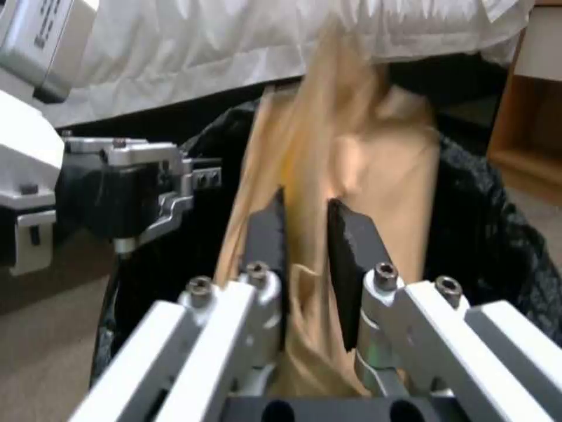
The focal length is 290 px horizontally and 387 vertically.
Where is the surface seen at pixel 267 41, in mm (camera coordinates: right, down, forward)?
(-23, -224, 498)

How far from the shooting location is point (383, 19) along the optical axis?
2.043 ft

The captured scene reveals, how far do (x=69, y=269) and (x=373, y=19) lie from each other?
80.4cm

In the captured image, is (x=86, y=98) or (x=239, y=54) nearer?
(x=86, y=98)

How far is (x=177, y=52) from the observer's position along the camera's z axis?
17.46 inches

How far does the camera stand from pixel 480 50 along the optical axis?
0.949 metres

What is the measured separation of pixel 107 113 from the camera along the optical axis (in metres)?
0.425

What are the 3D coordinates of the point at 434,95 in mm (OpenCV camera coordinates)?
(494, -279, 913)

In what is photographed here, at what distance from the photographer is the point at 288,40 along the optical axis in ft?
1.691

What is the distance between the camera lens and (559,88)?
106.8cm

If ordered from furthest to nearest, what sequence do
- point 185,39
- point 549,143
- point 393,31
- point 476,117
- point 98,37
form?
point 476,117 → point 549,143 → point 393,31 → point 185,39 → point 98,37

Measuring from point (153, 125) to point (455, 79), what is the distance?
0.952 metres

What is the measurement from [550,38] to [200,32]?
103.2cm

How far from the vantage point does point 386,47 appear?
67.1 centimetres

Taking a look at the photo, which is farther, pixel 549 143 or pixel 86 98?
pixel 549 143

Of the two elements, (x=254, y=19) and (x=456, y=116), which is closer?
(x=254, y=19)

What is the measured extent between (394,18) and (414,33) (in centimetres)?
10.0

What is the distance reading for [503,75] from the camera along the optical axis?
1107 millimetres

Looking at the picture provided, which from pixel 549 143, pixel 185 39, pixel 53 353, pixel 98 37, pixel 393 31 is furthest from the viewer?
pixel 549 143

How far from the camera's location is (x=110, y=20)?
0.387 metres

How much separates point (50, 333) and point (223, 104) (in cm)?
46.3

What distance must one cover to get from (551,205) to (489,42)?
1.434 feet

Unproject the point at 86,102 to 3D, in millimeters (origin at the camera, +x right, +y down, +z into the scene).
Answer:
(-282, -117, 408)
